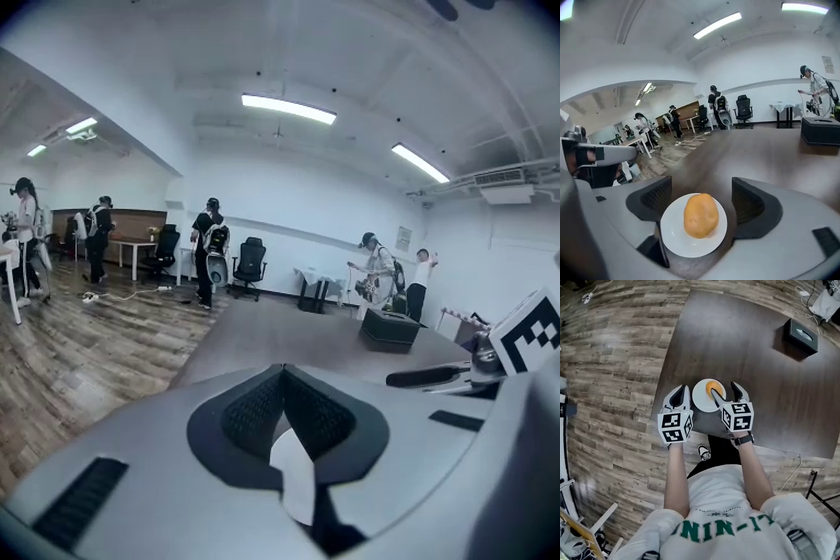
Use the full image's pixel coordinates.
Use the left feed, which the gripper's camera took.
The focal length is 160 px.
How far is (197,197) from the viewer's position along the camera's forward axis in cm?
301.3

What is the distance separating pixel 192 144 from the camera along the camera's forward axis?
8.365ft

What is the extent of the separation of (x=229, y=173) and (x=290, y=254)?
2.12m

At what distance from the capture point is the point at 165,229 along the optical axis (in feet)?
9.65

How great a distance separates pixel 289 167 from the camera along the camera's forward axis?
3.01 meters

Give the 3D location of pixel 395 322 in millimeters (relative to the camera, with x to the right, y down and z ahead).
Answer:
(453, 165, 563)

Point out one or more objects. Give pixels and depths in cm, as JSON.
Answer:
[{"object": "black box", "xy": [388, 328], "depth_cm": 57.0}]

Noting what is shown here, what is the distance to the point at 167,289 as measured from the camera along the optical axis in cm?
263.7

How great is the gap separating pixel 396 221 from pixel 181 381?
181.14 inches

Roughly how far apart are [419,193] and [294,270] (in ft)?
11.43

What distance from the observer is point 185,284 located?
119.84 inches

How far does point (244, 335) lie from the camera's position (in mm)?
488

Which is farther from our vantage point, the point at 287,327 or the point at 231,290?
the point at 231,290

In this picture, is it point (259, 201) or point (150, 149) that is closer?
point (150, 149)

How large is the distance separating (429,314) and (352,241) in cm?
250.3

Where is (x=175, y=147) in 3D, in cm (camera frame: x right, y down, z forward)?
(-181.1, -231.4, 213.7)

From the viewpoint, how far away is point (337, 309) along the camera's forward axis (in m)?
3.54

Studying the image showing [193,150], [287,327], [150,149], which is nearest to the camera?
[287,327]
